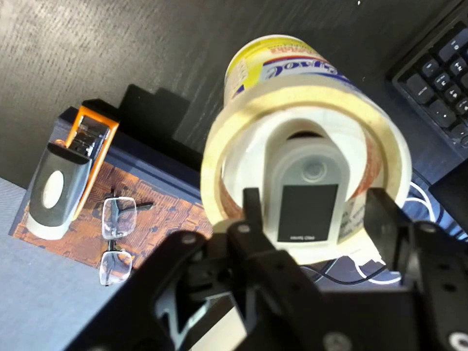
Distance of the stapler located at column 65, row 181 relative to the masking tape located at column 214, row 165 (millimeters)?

Around 162 millimetres

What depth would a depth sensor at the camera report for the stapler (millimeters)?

Around 272 millimetres

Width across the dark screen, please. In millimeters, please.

Around 26 millimetres

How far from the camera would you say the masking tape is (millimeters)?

Around 167 millimetres

